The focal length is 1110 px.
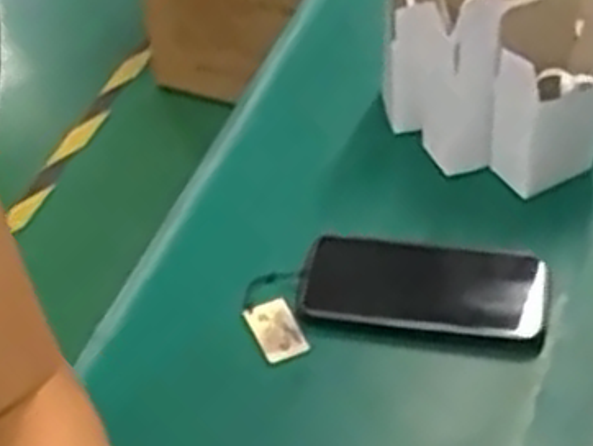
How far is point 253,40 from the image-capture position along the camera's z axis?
6.575 ft

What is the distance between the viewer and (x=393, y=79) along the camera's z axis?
0.88 meters

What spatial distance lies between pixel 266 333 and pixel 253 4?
51.32 inches

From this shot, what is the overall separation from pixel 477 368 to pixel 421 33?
9.81 inches

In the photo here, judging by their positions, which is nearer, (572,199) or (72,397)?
(72,397)

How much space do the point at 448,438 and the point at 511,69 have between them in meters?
0.27

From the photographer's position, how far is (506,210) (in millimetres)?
845

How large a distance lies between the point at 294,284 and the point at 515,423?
18.6cm

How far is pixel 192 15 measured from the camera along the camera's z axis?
6.731 feet

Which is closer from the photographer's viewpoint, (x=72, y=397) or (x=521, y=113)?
(x=72, y=397)

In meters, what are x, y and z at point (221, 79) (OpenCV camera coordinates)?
(-0.136, -0.259, 2.050)

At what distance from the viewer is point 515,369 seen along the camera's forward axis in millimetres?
734

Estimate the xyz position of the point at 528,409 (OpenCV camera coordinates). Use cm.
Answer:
(14.9, 11.9, 70.6)

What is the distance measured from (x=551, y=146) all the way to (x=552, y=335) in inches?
5.81

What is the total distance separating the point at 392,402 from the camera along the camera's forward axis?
73.4 cm

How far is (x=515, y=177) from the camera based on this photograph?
852 millimetres

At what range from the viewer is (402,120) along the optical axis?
0.90 meters

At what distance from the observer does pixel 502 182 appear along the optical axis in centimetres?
85.8

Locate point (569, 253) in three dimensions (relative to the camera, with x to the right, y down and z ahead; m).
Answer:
(0.196, 0.022, 0.804)

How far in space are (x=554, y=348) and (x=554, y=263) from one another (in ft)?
0.24
